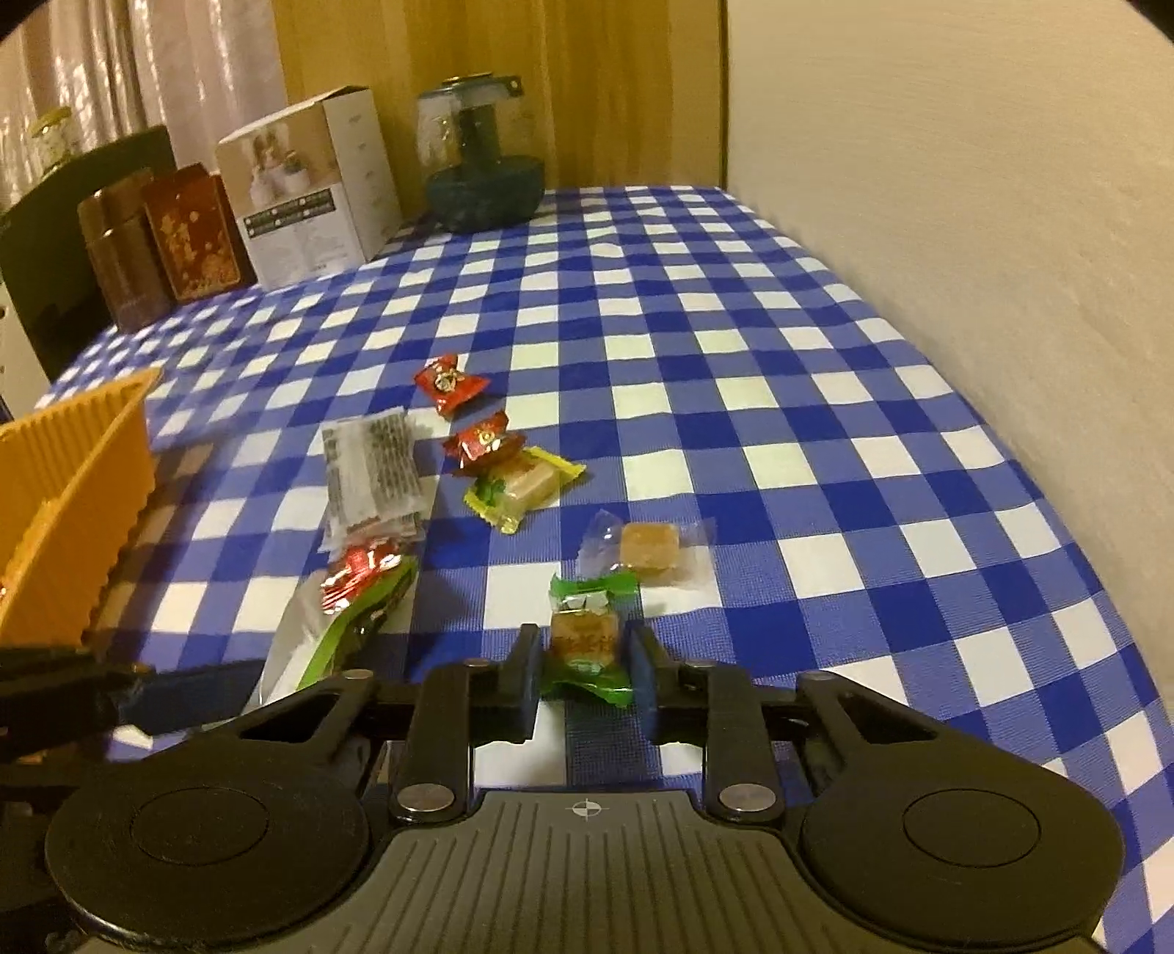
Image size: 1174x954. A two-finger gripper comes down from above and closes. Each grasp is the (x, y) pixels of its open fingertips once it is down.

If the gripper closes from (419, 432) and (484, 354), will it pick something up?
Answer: No

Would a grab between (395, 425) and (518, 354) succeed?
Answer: No

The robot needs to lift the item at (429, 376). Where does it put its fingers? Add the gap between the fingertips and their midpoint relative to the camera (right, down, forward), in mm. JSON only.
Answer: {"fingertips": [[412, 409], [492, 371]], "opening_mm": 49, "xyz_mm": [-71, -64, 284]}

